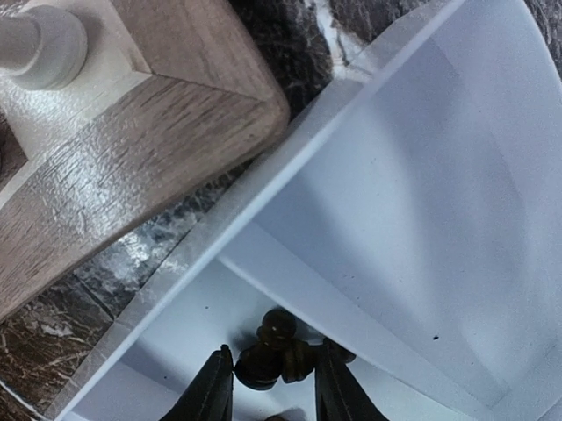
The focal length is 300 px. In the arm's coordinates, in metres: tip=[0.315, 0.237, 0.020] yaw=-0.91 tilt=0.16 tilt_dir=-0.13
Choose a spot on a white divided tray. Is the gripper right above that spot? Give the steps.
White divided tray: at (400, 224)
Going straight down, the gripper lands at: (274, 363)
Error right in the picture ≈ 0.041 m
Error up in the picture ≈ 0.046 m
Picture right, in the arm's axes = (cos(yaw), sin(yaw)) = (cos(-0.91), sin(-0.91)) = (0.614, -0.790)
Picture up, in the arm's axes = (-sin(yaw), cos(yaw)) = (0.790, 0.614)
Move = error right × picture right + error up × picture up = 0.041 × (0.614, -0.790) + 0.046 × (0.790, 0.614) = (0.062, -0.004) m
Goal = tip + move = (0.315, 0.237) + (0.062, -0.004) = (0.377, 0.233) m
Length of the move = √(0.062² + (-0.004)²) = 0.062 m
Lined up (within 0.02 m)? 0.062 ≥ 0.02, so no
